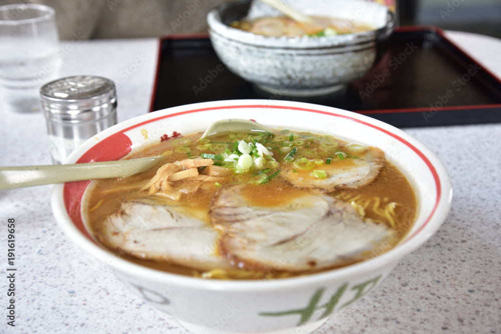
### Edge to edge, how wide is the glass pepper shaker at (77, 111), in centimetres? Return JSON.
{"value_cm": 4.9}

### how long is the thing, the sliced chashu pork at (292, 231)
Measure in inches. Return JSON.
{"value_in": 3.4}

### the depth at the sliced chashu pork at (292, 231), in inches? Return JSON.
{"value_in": 12.8}

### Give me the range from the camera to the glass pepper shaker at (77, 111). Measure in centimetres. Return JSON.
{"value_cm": 44.8}

